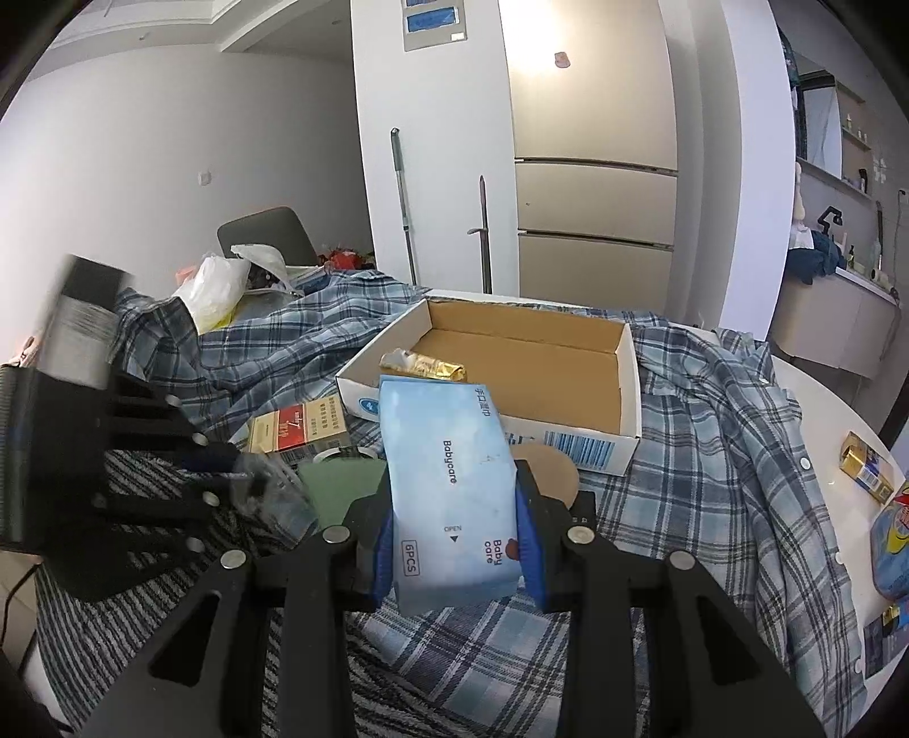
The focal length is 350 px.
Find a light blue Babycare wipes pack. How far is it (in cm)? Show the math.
Pixel: (453, 470)
Edge pixels: (391, 495), (515, 484)
Size in pixels = √((515 - 391)² + (495 - 484)²) = 124 px
Real size ≈ 3.8 cm
Distance = focal length · real size / size in pixels = 350 · 3.8 / 124 = 10.7 cm
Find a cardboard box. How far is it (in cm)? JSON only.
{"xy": [560, 375], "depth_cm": 33.6}
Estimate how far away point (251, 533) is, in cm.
18.1
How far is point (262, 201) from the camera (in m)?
2.252
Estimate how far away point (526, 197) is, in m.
0.996
